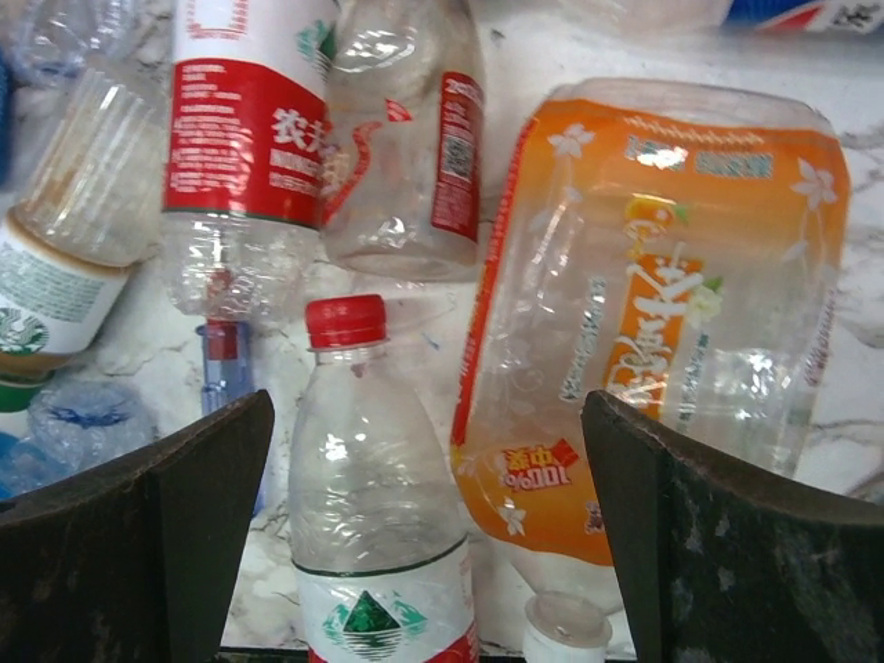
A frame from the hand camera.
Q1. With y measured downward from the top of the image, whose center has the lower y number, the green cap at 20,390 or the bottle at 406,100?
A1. The bottle.

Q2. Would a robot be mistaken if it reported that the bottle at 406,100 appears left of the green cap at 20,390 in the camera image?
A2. Yes.

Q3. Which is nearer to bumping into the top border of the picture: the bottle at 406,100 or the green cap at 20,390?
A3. The bottle.

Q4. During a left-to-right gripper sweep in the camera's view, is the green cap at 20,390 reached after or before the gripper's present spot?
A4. Before.

